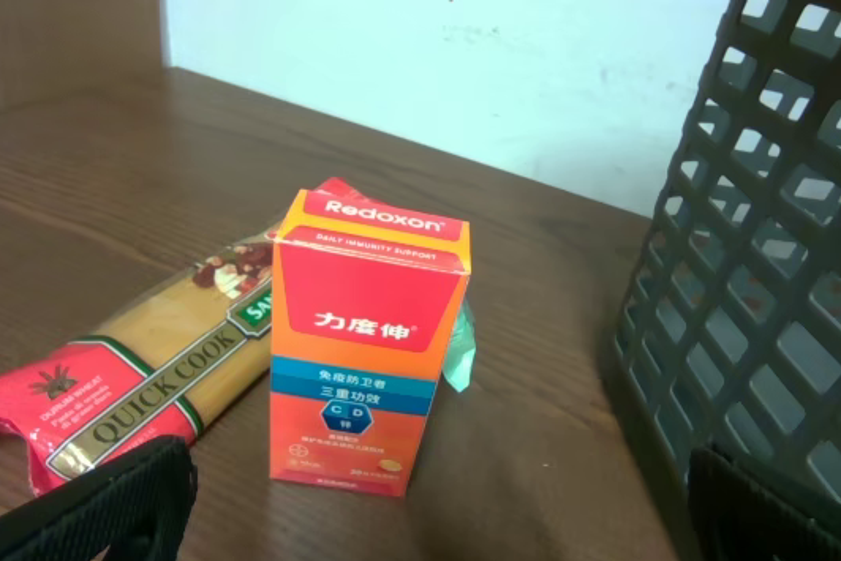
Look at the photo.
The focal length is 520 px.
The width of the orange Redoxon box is 7 centimetres.
